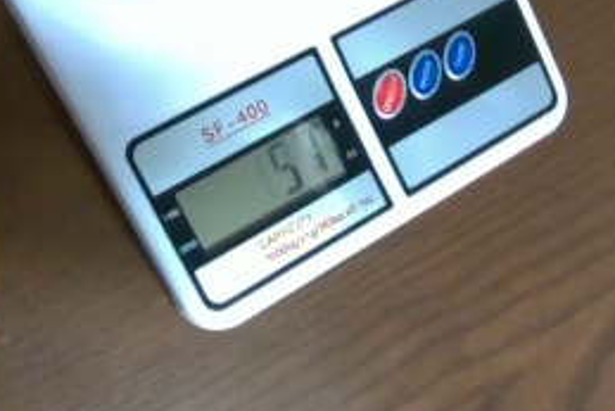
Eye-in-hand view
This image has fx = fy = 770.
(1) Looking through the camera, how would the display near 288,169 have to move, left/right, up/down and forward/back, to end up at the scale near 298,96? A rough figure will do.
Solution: 0.00 m right, 0.02 m up, 0.00 m forward
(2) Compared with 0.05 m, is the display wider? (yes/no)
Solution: no
